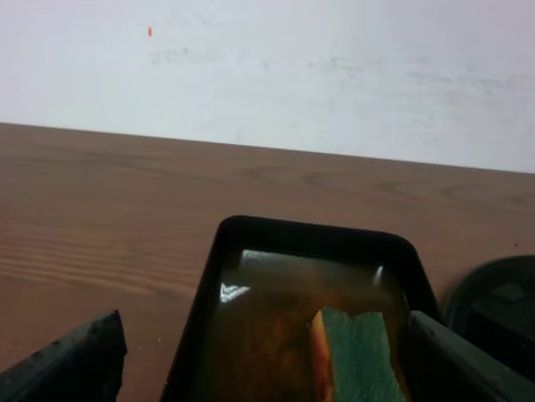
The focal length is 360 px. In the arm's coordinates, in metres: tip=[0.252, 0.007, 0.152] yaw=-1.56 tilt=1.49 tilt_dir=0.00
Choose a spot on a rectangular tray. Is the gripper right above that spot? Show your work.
Rectangular tray: at (288, 268)
Where the gripper would land: below the image
Offset right in the image ≈ 0.040 m
Offset up in the image ≈ 0.209 m
Image right, in the arm's axes = (cos(yaw), sin(yaw)) = (cos(-1.56), sin(-1.56)) = (0.011, -1.000)
Image up, in the arm's axes = (-sin(yaw), cos(yaw)) = (1.000, 0.011)
Move = offset right × image right + offset up × image up = 0.040 × (0.011, -1.000) + 0.209 × (1.000, 0.011) = (0.209, -0.038) m
New position = tip + move = (0.252, 0.007) + (0.209, -0.038) = (0.461, -0.031) m
Distance to move = √(0.209² + (-0.038)²) = 0.212 m
Lined up (within 0.02 m)? 0.212 ≥ 0.02, so no
